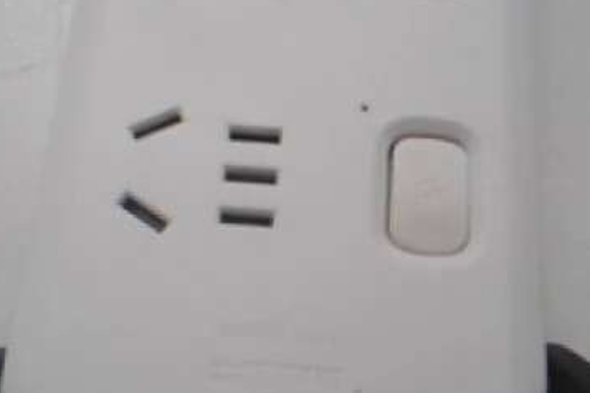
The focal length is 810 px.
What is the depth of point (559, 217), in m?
0.146
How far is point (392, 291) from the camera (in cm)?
10.0
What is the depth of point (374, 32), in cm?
11.5
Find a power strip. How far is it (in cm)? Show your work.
Position in the image: (285, 293)
Edges: (47, 221), (532, 221)
Apparent span = 532 − 47 = 485 px
Real span ≈ 6.3 cm
Distance = focal length × real span ÷ apparent span = 810 × 6.3 ÷ 485 = 10.5 cm
